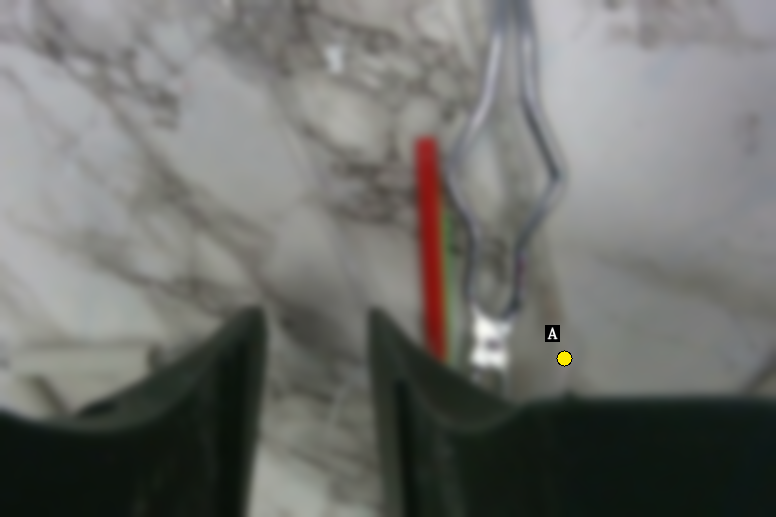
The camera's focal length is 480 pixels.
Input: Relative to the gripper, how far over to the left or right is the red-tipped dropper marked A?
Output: 8.4 centimeters to the right
